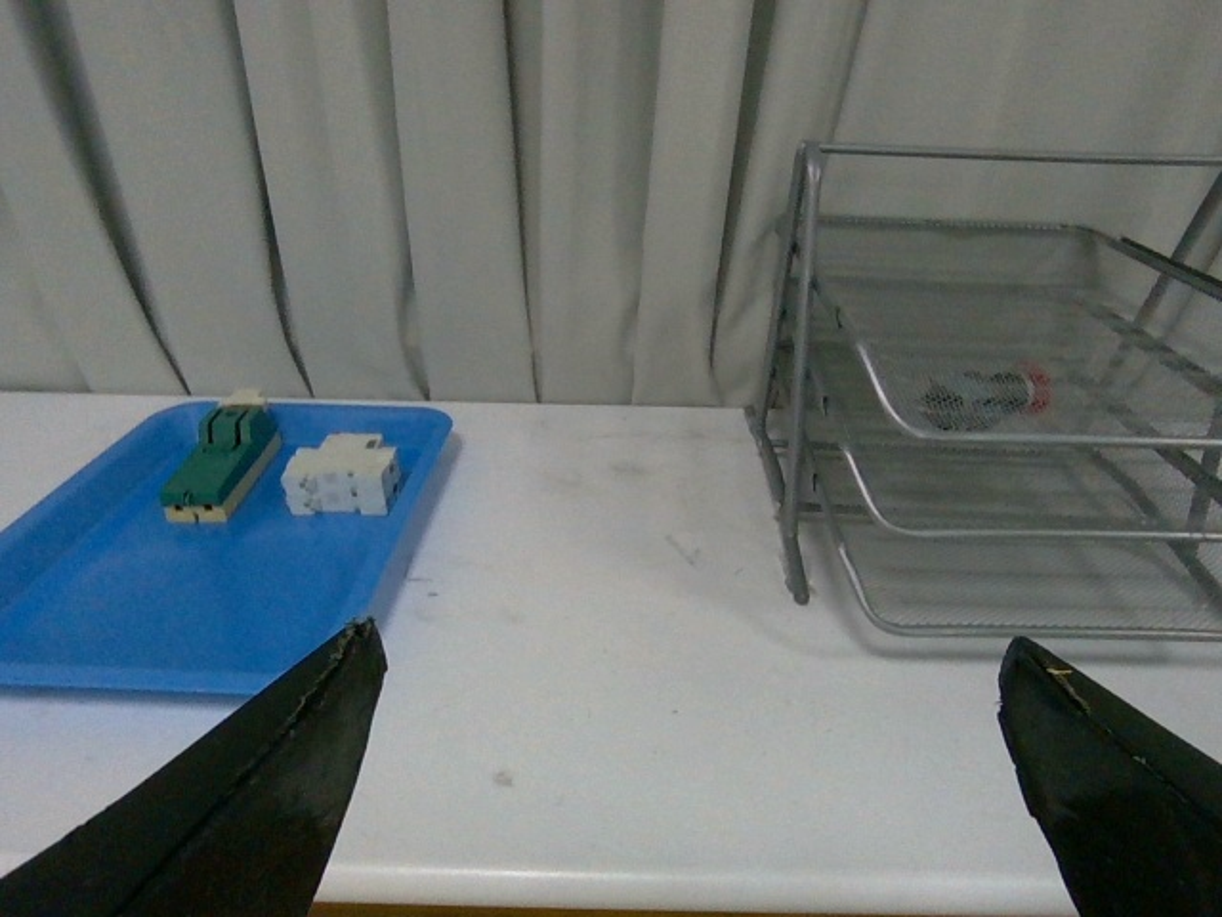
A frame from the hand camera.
What's the white boxy breaker's width? In centimetres, please.
8.5 cm

Estimate how far the green-and-cream switch block @ (x=216, y=461) lies from the button @ (x=988, y=396) in the physical scene. In centimetres, please.
54.2 cm

Depth to the button, please. In centimetres, please.
41.2 cm

What is the depth value of the green-and-cream switch block? In centimetres, please.
59.0 cm

